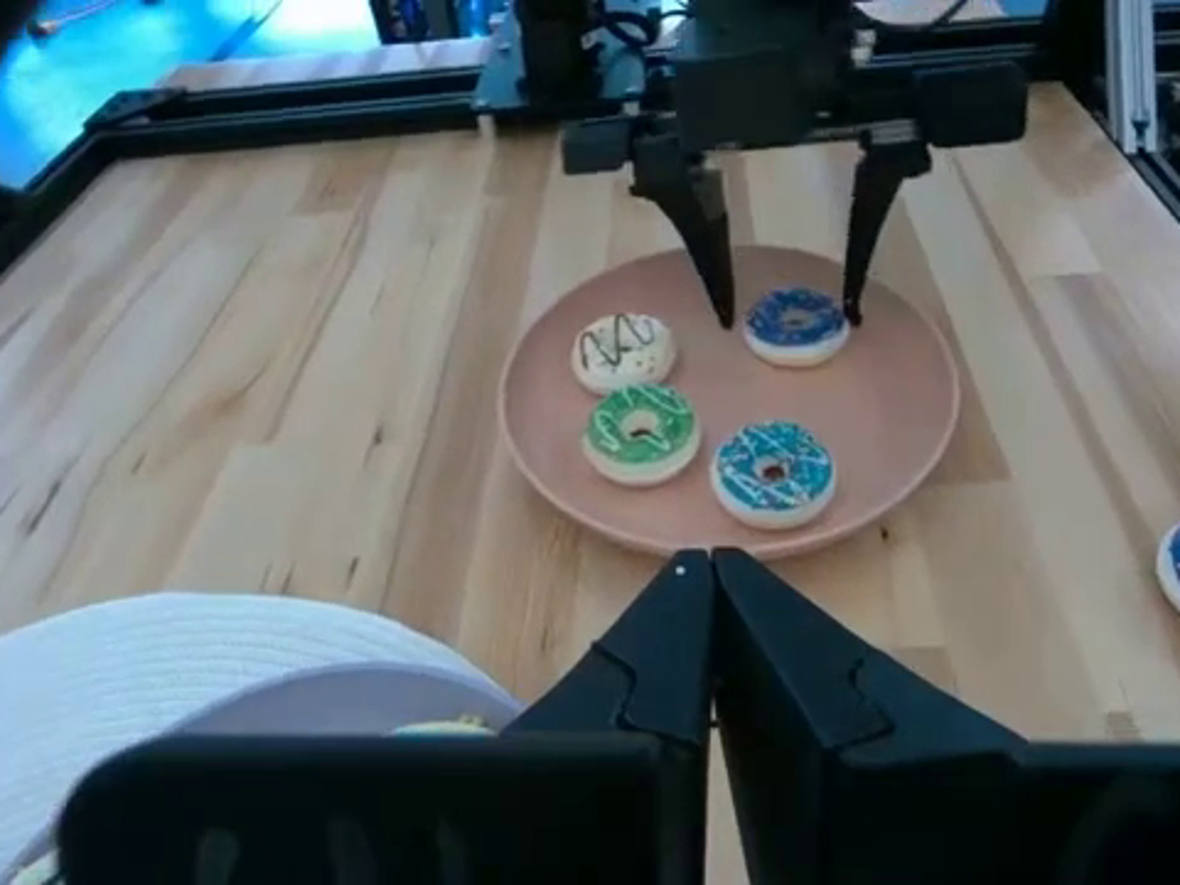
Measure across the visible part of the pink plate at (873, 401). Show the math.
Actual size ≈ 19.0 cm
Edge pixels: (505, 377), (944, 445)
Size in the image = √((944 - 505)² + (445 - 377)²) = 444 px
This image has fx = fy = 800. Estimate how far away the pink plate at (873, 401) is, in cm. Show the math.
Distance from the camera = focal length × actual size / size in the image = 800 × 19.0 / 444 = 34.2 cm
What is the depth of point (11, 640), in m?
0.31
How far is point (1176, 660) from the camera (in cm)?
26.7
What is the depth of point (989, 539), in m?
0.31
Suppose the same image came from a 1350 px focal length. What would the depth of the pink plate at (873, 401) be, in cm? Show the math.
Distance from the camera = focal length × actual size / size in the image = 1350 × 19.0 / 444 = 57.8 cm
